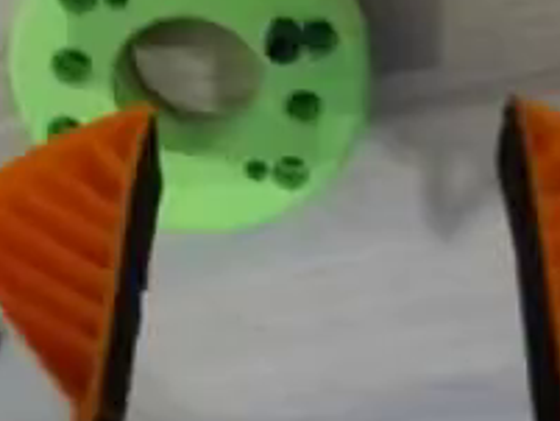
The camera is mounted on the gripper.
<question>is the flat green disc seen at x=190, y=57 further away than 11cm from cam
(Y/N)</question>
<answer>Y</answer>
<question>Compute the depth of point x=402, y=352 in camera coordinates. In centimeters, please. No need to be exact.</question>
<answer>around 32cm</answer>
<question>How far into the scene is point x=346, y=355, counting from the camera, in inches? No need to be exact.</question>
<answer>around 13in</answer>
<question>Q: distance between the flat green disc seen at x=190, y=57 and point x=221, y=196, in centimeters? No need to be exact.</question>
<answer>around 4cm</answer>
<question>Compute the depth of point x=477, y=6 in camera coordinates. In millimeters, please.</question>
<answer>around 253mm</answer>
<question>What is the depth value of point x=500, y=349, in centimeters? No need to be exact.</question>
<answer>around 32cm</answer>
